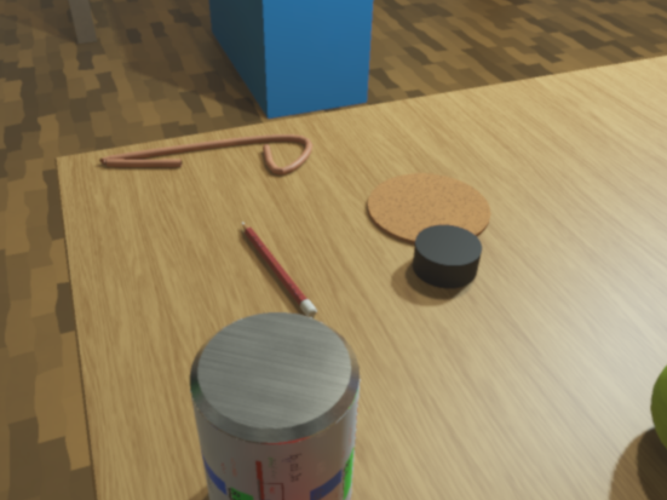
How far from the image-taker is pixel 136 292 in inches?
18.90

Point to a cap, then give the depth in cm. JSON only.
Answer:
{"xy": [447, 256], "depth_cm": 48.5}

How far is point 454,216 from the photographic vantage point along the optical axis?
0.557m

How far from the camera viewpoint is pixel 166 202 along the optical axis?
57.0cm

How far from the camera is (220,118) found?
2177 millimetres

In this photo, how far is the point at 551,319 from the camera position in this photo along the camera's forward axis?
0.470 metres

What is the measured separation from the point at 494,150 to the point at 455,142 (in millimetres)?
38

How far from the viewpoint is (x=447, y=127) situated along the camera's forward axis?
26.94 inches

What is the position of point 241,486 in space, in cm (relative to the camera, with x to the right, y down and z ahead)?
(-4.0, 10.2, 28.2)

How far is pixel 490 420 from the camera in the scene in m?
0.400

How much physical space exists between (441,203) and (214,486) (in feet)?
1.117

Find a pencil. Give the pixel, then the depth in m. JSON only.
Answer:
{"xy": [280, 273], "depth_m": 0.490}

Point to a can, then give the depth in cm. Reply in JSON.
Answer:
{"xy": [277, 432], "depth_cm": 25.9}

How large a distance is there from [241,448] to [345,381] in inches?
2.00

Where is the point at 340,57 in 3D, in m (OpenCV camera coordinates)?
(0.022, -0.612, 2.137)

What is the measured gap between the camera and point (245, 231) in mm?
532
